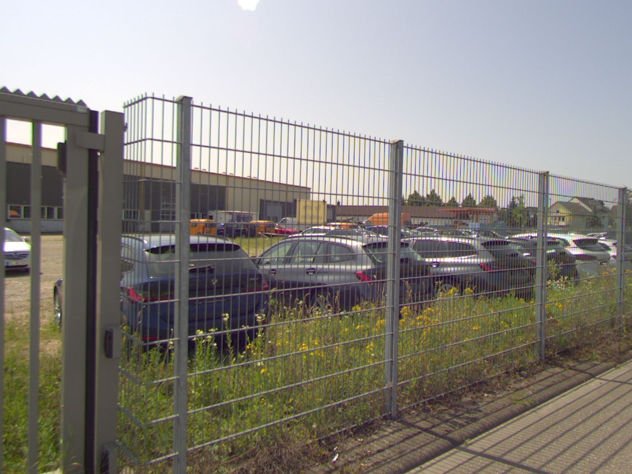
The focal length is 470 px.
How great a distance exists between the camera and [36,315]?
29.8ft

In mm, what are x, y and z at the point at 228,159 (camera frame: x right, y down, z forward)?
(-470, -403, 2541)

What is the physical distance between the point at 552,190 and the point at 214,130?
4111mm

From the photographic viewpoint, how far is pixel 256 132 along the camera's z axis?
8.98 feet

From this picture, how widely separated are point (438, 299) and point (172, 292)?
4.39 m

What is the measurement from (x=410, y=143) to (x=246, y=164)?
145 centimetres

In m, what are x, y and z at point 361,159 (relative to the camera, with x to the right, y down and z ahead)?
(0.31, -0.51, 3.16)

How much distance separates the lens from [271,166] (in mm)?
2815

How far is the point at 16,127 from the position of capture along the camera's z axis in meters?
2.30

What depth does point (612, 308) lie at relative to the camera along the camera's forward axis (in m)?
6.45

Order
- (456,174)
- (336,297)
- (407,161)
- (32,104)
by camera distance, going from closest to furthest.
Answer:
(32,104), (407,161), (456,174), (336,297)

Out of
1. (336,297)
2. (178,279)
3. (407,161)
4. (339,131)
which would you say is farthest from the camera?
(336,297)

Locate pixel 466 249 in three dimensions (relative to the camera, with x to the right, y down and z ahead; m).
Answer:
(1.32, 0.10, 4.04)

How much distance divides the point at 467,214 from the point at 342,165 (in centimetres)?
145

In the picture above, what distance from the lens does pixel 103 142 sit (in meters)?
2.51

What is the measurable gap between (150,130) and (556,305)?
6.23 meters

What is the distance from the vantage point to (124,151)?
258cm

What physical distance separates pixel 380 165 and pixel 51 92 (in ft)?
6.82

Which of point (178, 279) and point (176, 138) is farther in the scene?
point (178, 279)

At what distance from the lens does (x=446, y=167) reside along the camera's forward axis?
3.88 meters

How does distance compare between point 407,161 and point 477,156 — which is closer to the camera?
point 407,161

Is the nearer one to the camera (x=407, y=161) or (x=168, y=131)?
(x=168, y=131)

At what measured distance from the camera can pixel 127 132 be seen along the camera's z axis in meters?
2.59
